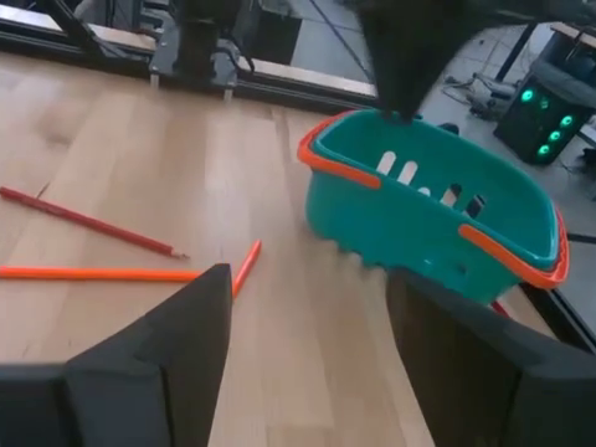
If y grows downward from the top of the photo, does the orange pencil at (6, 272) have a bigger y than the red pencil at (9, 194)? Yes.
Cropping in from just one edge, from which edge, top or bottom, would the orange pencil at (6, 272) survive longer than the red pencil at (9, 194)? Top.
